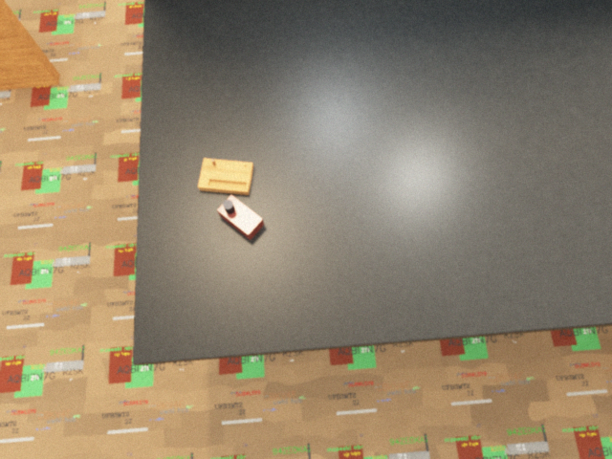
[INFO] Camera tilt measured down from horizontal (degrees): 70
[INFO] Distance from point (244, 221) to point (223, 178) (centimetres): 12
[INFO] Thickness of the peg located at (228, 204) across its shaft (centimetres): 2
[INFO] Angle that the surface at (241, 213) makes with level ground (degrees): 0
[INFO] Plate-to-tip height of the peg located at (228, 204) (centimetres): 3
